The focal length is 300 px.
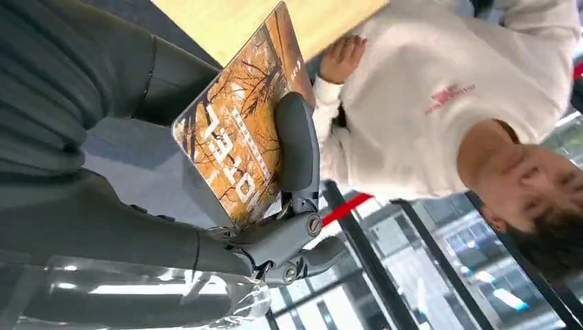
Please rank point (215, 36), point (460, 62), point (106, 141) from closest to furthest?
point (215, 36) < point (460, 62) < point (106, 141)

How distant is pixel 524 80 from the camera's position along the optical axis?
52.7 centimetres

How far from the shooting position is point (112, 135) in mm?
1401

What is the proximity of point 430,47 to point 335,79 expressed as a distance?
0.611ft

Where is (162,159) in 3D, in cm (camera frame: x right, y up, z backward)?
(-75.0, 4.5, -171.8)

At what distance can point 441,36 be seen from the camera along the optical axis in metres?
0.555

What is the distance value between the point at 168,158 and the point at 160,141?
0.162 meters

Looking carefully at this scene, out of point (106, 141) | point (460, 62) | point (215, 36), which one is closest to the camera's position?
point (215, 36)

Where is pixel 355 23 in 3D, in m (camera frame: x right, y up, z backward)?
(0.117, 0.267, -0.547)

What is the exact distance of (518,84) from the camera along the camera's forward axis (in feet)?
1.728

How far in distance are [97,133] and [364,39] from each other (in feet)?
4.271

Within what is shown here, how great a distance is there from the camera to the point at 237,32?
0.445m

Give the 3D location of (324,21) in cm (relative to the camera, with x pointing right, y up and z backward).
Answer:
(5.5, 24.9, -50.7)

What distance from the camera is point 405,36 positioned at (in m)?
0.573

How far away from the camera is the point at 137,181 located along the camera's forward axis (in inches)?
69.67

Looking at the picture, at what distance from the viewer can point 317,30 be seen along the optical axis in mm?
518

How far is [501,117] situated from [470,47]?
14.3cm

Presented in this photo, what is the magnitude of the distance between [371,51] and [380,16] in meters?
0.065

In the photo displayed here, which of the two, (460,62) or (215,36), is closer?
(215,36)

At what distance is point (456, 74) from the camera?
0.548m

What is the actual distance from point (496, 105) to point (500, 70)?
6.8 cm

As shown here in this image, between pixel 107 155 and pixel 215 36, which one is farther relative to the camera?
pixel 107 155

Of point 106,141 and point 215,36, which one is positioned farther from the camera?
point 106,141
